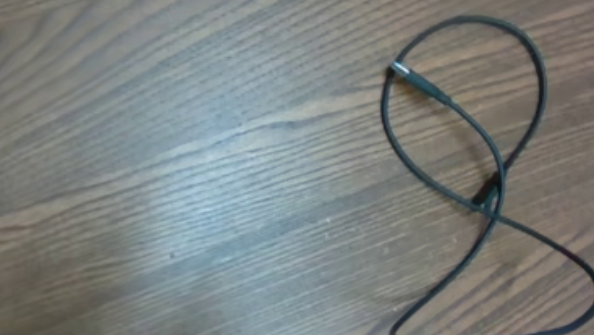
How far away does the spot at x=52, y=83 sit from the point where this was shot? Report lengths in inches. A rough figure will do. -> 13 in
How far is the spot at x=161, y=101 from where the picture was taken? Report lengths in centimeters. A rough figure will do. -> 36 cm
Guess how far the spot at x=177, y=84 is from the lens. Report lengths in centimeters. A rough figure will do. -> 36 cm
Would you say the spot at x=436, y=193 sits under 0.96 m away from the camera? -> yes
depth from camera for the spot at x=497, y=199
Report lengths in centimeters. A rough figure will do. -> 42 cm
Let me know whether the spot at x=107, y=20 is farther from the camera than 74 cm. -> no
